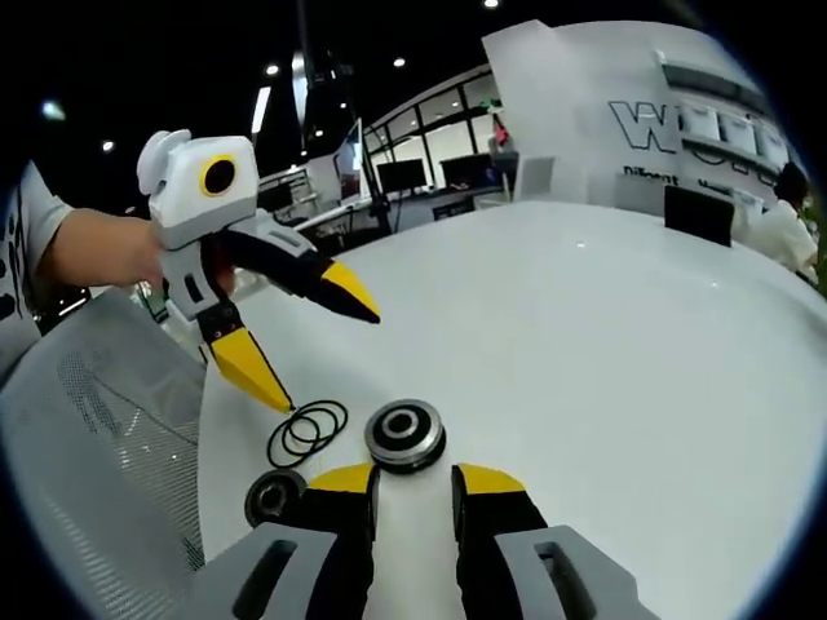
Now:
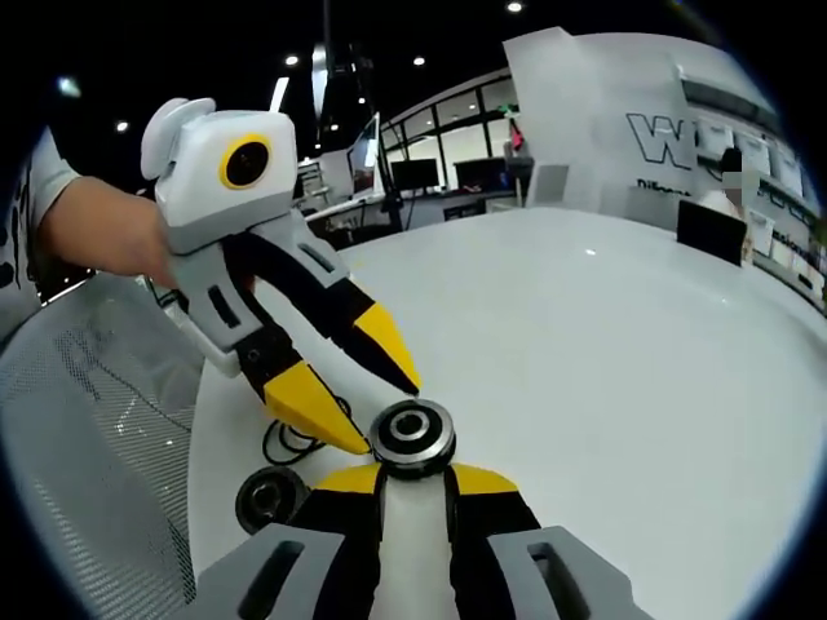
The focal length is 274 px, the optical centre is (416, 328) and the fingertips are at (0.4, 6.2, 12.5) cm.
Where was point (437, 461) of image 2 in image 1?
[428, 455]
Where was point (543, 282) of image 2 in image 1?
[531, 277]
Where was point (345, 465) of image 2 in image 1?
[340, 465]
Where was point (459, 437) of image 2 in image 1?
[452, 434]
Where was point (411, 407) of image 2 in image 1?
[402, 407]
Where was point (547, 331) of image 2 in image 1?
[535, 325]
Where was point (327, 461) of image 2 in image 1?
[328, 463]
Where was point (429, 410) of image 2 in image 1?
[418, 408]
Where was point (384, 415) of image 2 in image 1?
[377, 415]
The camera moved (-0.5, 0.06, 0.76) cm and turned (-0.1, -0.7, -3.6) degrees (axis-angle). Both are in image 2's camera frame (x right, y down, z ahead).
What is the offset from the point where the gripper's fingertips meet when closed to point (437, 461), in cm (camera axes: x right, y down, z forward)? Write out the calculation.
Match in image 1: (428, 455)
Lens distortion: too large to triangulate
Depth by eye ≈ 11.6 cm
Right of the camera ≈ 1.0 cm
Down from the camera ≈ 6.1 cm
From the fingertips = (right, down, depth) - fingertips = (1.0, 6.1, 11.6) - (0.4, 6.2, 12.5) = (0.6, -0.1, -0.9) cm
Is that point where the fingertips would close? yes
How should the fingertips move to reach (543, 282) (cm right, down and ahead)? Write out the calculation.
Match in image 1: (531, 277)
Lens distortion: small
Corrected for the turn = (531, 277) rotated by (0.1, 0.7, 3.6) degrees = (538, 284)
Disparity in x = 538 - 543 = -5 px, too small to triangulate
Depth by eye ≈ 30.6 cm
Right of the camera ≈ 15.6 cm
Down from the camera ≈ -5.7 cm
From the fingertips = (right, down, depth) - fingertips = (15.6, -5.7, 30.6) - (0.4, 6.2, 12.5) = (15.2, -11.9, 18.1) cm
Is that point where the fingertips would close? no
